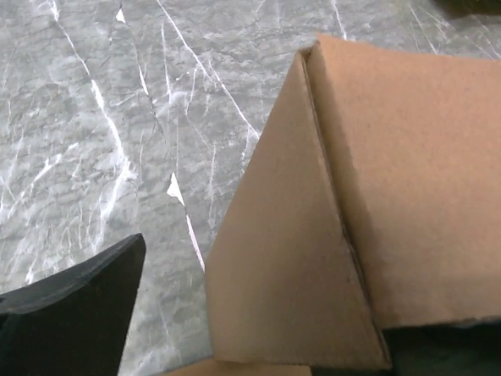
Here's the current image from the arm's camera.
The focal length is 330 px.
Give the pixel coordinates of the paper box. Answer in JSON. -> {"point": [400, 169]}
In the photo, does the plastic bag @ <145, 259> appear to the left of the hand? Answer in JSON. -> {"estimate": null}
